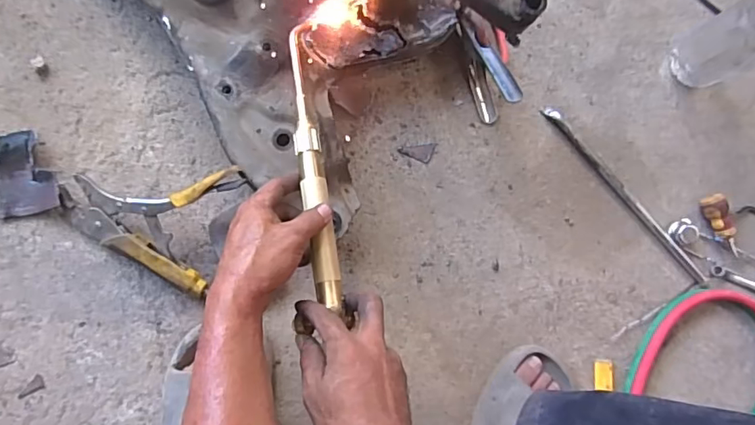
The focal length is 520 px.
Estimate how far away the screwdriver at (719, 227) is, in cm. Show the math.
Edges: (717, 193), (736, 256)
Real size parallel to the image plane ≈ 9.2 cm
Apparent size = √((736 − 717)² + (256 − 193)²) = 66 px
Depth = focal length × real size ÷ apparent size = 520 × 9.2 ÷ 66 = 72.5 cm
